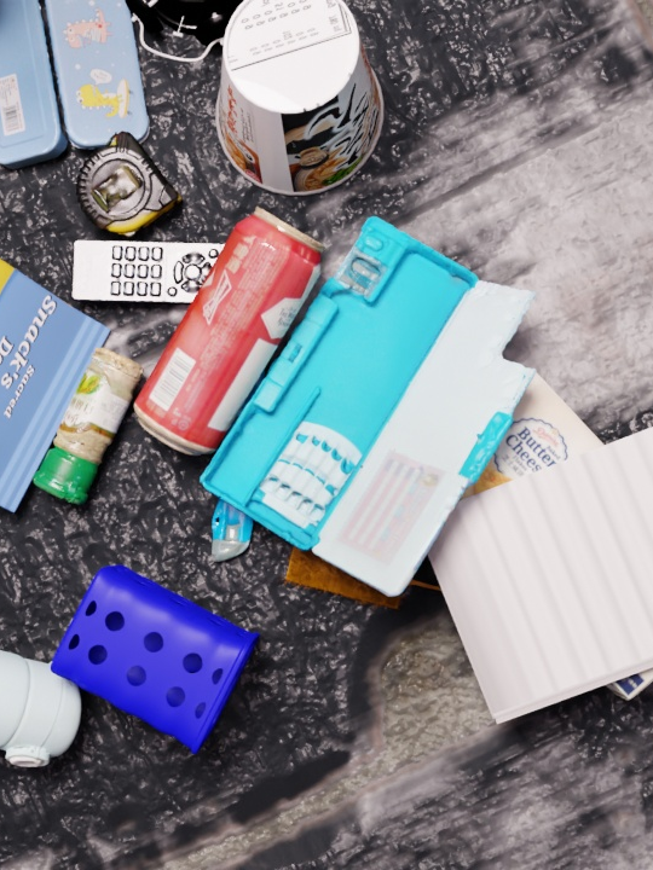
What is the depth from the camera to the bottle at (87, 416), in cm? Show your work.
Opposite edges: (121, 355), (56, 497)
Actual size across the view ≈ 11.3 cm
Size in the image = √((121 − 56)² + (497 − 355)²) = 156 px
Focal length ≈ 1110 px
Distance from the camera = focal length × actual size ÷ size in the image = 1110 × 11.3 ÷ 156 = 80.4 cm
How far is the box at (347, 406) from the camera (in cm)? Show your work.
Opposite edges: (469, 270), (292, 545)
Actual size across the view ≈ 22.3 cm
Size in the image = √((469 − 292)² + (545 − 270)²) = 327 px
Distance from the camera = focal length × actual size ÷ size in the image = 1110 × 22.3 ÷ 327 = 75.7 cm
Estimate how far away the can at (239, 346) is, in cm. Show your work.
Opposite edges: (291, 227), (167, 445)
Actual size across the view ≈ 17.4 cm
Size in the image = √((291 − 167)² + (445 − 227)²) = 251 px
Distance from the camera = focal length × actual size ÷ size in the image = 1110 × 17.4 ÷ 251 = 76.9 cm
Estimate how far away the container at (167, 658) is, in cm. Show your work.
Opposite edges: (74, 615), (230, 694)
Actual size across the view ≈ 12.1 cm
Size in the image = √((230 − 74)² + (694 − 615)²) = 175 px
Distance from the camera = focal length × actual size ÷ size in the image = 1110 × 12.1 ÷ 175 = 76.7 cm
